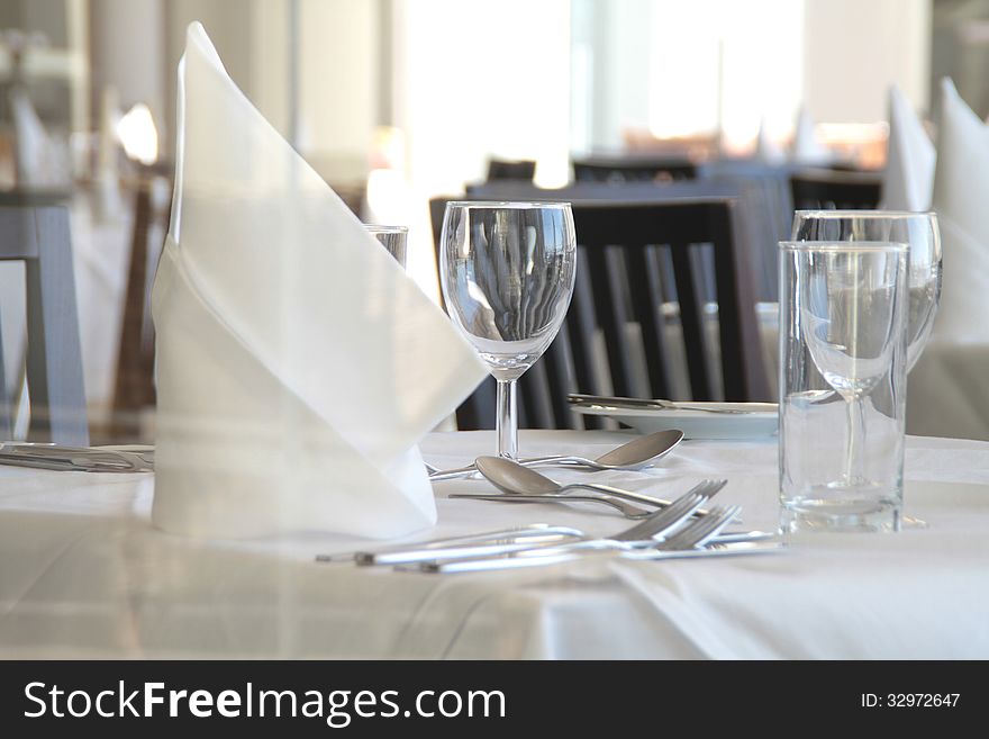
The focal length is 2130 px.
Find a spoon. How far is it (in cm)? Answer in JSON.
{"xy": [602, 462], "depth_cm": 122.9}
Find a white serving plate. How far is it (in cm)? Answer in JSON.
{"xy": [697, 418], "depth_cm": 133.9}
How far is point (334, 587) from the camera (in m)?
0.962
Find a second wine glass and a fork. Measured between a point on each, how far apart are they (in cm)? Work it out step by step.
Second wine glass: pixel (507, 287), depth ~ 115.4 cm
Fork: pixel (532, 535), depth ~ 99.9 cm
Gap across the image ~ 12.3 cm
Depth gap = 115.4 - 99.9 = 15.5 cm
Straight-line distance = sqrt(gap across the image**2 + depth gap**2) = sqrt(12.3**2 + 15.5**2) = 19.8 cm
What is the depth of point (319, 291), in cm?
102.7
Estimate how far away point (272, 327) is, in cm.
102.8
